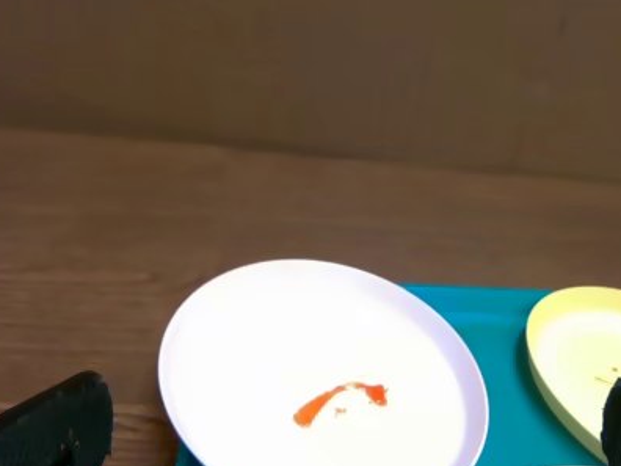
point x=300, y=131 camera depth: 601 mm
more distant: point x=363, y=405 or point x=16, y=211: Point x=16, y=211
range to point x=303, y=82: 569 mm
